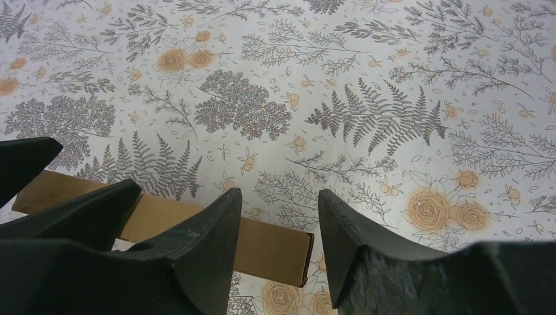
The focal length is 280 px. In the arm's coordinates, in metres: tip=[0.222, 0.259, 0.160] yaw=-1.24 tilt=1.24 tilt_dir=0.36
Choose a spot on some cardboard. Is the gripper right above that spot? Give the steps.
Cardboard: at (275, 247)
Where the gripper would land: (295, 231)
Error right in the picture ≈ -0.005 m
Error up in the picture ≈ -0.025 m
Picture right, in the arm's axes = (cos(yaw), sin(yaw)) = (cos(-1.24), sin(-1.24)) = (0.325, -0.946)
Picture up, in the arm's axes = (-sin(yaw), cos(yaw)) = (0.946, 0.325)
Move = error right × picture right + error up × picture up = -0.005 × (0.325, -0.946) + (-0.025) × (0.946, 0.325) = (-0.025, -0.003) m
Goal = tip + move = (0.222, 0.259) + (-0.025, -0.003) = (0.197, 0.256) m
Length of the move = √((-0.025)² + (-0.003)²) = 0.025 m
Lined up (within 0.02 m)? 0.025 ≥ 0.02, so no
